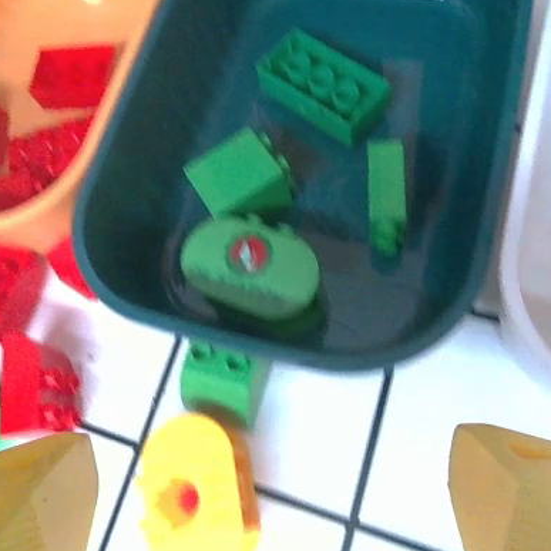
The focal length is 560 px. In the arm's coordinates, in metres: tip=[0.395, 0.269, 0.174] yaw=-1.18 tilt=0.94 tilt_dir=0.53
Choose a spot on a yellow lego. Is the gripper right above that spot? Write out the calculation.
Yellow lego: pixel (198, 496)
Going straight down, the gripper lands at: (342, 501)
Gap right in the picture ≈ -0.052 m
Gap up in the picture ≈ 0.002 m
Picture right, in the arm's axes = (cos(yaw), sin(yaw)) = (cos(-1.18), sin(-1.18)) = (0.381, -0.925)
Picture up, in the arm's axes = (-sin(yaw), cos(yaw)) = (0.925, 0.381)
Move = gap right · picture right + gap up · picture up = -0.052 · (0.381, -0.925) + 0.002 · (0.925, 0.381) = (-0.018, 0.049) m
New position = tip + move = (0.395, 0.269) + (-0.018, 0.049) = (0.377, 0.318) m
Distance to move = √((-0.018)² + 0.049²) = 0.052 m
Lined up (within 0.02 m)? 0.052 ≥ 0.02, so no
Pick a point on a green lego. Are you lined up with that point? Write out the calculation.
Green lego: pixel (222, 382)
Going straight down, the gripper lands at: (342, 501)
Gap right in the picture ≈ -0.043 m
Gap up in the picture ≈ 0.045 m
Picture right, in the arm's axes = (cos(yaw), sin(yaw)) = (cos(-1.18), sin(-1.18)) = (0.381, -0.925)
Picture up, in the arm's axes = (-sin(yaw), cos(yaw)) = (0.925, 0.381)
Move = gap right · picture right + gap up · picture up = -0.043 · (0.381, -0.925) + 0.045 · (0.925, 0.381) = (0.025, 0.057) m
New position = tip + move = (0.395, 0.269) + (0.025, 0.057) = (0.420, 0.326) m
Distance to move = √(0.025² + 0.057²) = 0.062 m
Lined up (within 0.02 m)? 0.062 ≥ 0.02, so no
